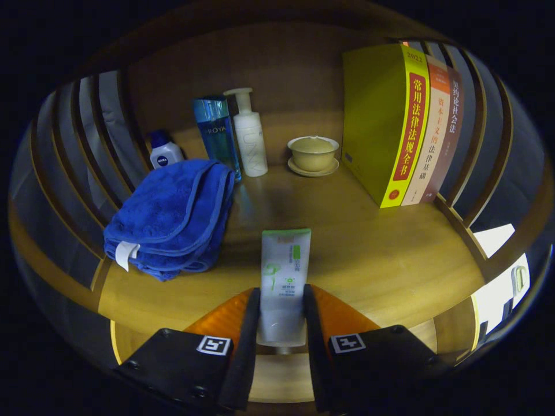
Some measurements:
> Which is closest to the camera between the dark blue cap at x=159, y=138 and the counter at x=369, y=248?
The counter
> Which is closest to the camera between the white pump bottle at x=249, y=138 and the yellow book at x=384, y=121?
The yellow book
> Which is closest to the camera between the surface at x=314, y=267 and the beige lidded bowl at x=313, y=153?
The surface at x=314, y=267
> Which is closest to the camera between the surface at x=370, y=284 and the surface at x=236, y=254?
The surface at x=370, y=284
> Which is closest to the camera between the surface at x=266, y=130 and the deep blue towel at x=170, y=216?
The deep blue towel at x=170, y=216
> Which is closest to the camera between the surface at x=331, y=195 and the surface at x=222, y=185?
The surface at x=222, y=185
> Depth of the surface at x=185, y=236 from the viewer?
Approximately 7.6 inches
